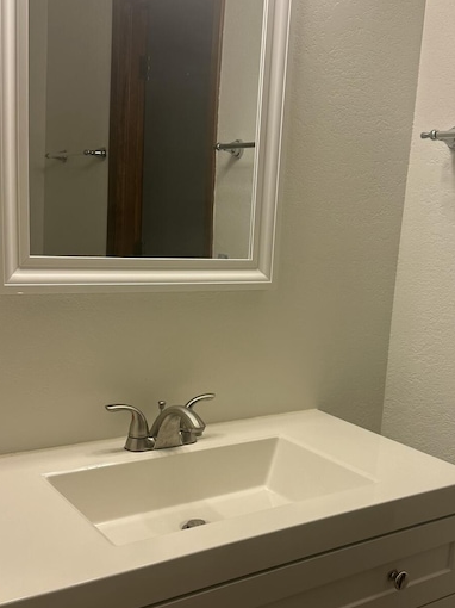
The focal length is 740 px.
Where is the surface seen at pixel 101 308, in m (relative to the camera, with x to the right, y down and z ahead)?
(-0.24, 0.01, 1.42)

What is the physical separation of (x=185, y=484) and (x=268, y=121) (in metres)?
0.76

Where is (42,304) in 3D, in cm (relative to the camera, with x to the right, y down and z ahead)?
(-33, 0, 136)

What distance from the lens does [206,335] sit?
5.15 feet

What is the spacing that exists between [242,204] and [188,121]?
200 millimetres

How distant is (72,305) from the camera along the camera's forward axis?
139 cm

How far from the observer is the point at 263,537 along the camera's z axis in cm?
108

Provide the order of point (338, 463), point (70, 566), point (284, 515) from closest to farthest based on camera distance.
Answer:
point (70, 566)
point (284, 515)
point (338, 463)

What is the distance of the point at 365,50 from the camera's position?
1706 millimetres

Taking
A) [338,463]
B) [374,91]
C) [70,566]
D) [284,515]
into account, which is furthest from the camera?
[374,91]

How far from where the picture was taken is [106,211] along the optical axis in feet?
4.57

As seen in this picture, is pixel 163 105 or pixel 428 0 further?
pixel 428 0

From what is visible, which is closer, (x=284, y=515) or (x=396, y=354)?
(x=284, y=515)

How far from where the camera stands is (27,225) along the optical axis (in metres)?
1.30

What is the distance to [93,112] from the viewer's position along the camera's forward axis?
4.45 feet

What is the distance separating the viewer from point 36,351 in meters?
1.36

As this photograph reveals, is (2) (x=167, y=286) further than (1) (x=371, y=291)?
No

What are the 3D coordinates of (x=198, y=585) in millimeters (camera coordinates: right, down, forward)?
(-41, 392, 1015)

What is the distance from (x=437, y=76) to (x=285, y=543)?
1187mm

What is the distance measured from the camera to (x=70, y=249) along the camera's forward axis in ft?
4.44

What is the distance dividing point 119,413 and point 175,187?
46 cm

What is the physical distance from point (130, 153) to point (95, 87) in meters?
0.13

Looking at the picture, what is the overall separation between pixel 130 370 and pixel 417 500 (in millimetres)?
603
